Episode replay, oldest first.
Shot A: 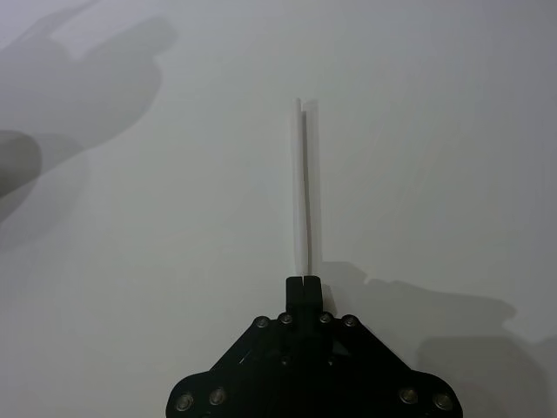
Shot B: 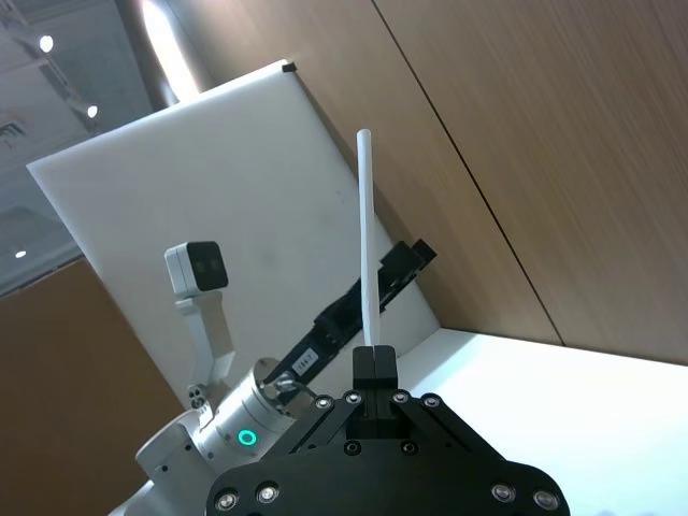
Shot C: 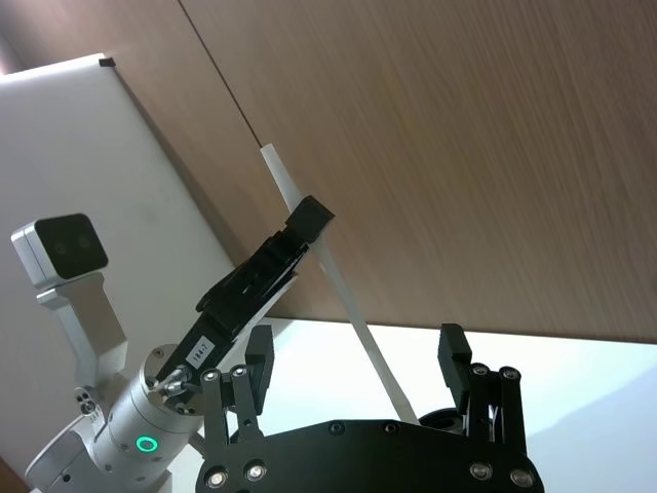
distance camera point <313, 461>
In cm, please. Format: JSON {"result_cm": 11.2}
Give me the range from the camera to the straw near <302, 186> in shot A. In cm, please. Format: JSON {"result_cm": 20.2}
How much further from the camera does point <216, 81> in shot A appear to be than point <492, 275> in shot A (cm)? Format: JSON {"result_cm": 9.0}
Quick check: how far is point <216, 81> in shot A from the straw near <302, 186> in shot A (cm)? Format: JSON {"result_cm": 11.7}
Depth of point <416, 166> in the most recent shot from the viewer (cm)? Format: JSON {"result_cm": 45.7}
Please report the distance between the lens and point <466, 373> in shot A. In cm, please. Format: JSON {"result_cm": 14.9}
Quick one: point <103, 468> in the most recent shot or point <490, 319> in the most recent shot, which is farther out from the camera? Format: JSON {"result": "point <490, 319> in the most recent shot"}
